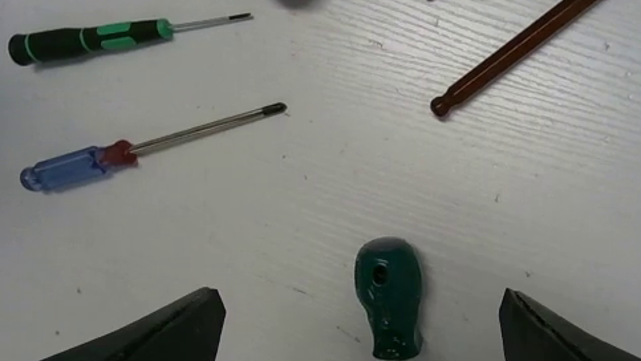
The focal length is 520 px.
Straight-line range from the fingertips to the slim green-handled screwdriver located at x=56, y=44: 27 centimeters.
